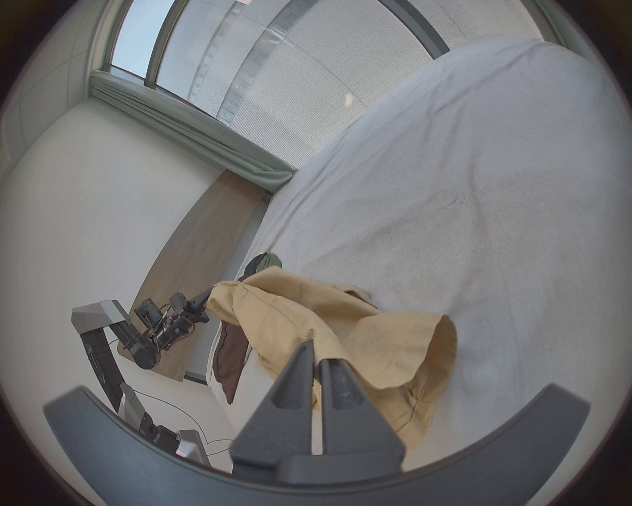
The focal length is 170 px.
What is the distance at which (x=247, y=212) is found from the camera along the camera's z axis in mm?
1251

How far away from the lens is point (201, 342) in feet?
2.56

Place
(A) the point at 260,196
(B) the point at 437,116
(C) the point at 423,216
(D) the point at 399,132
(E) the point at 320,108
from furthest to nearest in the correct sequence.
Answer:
(A) the point at 260,196 > (E) the point at 320,108 > (D) the point at 399,132 > (B) the point at 437,116 > (C) the point at 423,216

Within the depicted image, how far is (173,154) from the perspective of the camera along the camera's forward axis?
1025mm

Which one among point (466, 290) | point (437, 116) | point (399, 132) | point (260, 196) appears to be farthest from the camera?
point (260, 196)

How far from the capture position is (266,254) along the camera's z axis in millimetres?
657

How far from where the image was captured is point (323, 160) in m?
0.81

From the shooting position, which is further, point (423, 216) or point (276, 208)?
point (276, 208)

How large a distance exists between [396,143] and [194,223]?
1.17 meters

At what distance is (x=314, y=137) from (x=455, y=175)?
1203mm

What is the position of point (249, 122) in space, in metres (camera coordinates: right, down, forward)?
(-0.486, -0.974, 1.038)

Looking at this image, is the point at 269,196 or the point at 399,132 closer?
the point at 399,132

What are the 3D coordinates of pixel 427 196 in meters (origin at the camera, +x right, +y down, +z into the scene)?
(0.177, -0.088, 0.230)

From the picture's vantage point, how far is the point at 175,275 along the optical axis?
0.80 metres

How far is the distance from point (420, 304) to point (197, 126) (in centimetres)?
158.6

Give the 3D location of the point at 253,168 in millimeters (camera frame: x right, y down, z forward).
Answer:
(-469, -645, 1181)

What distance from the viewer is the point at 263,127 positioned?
1.07 m

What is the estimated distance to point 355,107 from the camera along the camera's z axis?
931 mm

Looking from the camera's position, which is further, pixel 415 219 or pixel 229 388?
pixel 229 388

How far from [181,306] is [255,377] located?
25.0cm

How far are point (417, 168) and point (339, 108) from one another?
1071 millimetres

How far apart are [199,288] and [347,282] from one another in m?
0.93

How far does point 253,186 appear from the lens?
4.513 ft
